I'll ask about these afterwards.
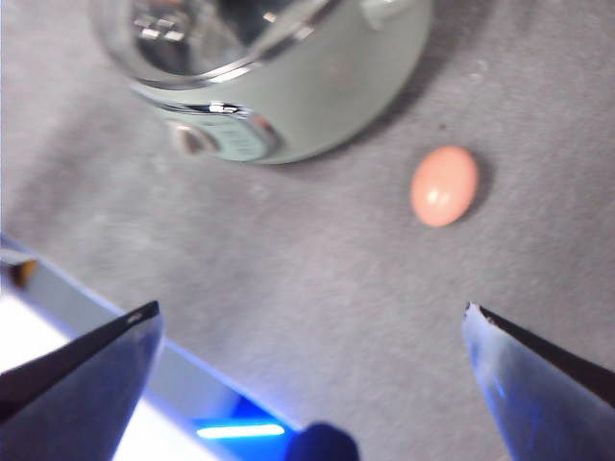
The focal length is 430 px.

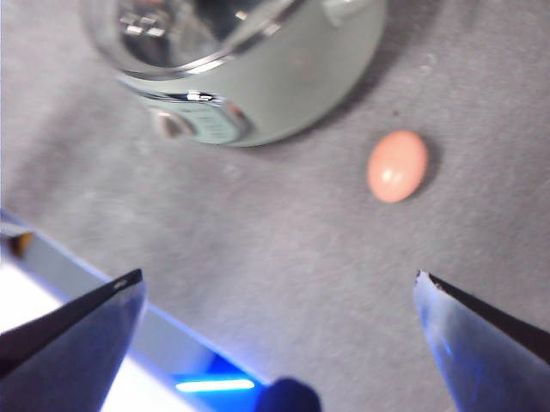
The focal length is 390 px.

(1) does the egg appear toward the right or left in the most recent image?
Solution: right
